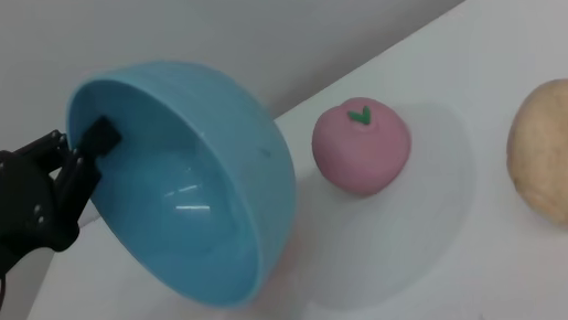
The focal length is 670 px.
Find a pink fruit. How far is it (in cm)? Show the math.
Pixel: (361, 144)
Endpoints: (327, 112), (394, 178)
Apparent size = √((394 - 327)² + (178 - 112)²) = 94 px
Real size ≈ 6.5 cm
Depth = focal length × real size / apparent size = 670 × 6.5 / 94 = 46.3 cm
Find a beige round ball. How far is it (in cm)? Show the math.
Pixel: (547, 145)
Endpoints: (547, 83), (547, 216)
Apparent size = 216 - 83 = 133 px
Real size ≈ 6.6 cm
Depth = focal length × real size / apparent size = 670 × 6.6 / 133 = 33.2 cm
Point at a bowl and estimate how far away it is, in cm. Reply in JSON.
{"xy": [194, 193], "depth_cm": 47.4}
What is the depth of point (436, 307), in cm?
36.1
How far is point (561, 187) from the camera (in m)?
0.313
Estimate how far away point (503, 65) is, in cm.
42.9
